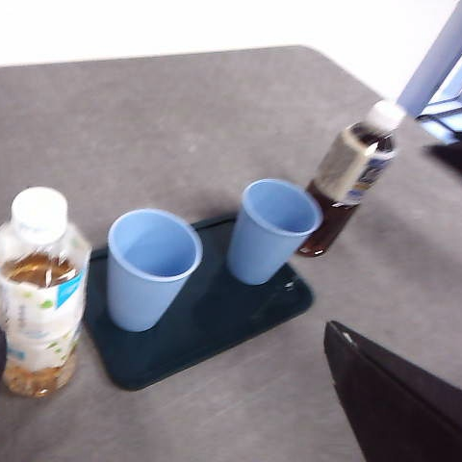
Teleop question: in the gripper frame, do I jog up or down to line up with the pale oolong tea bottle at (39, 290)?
down

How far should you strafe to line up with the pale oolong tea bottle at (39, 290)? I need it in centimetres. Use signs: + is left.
+7.9

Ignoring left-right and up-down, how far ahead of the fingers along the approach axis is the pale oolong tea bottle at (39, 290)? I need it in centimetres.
13.3

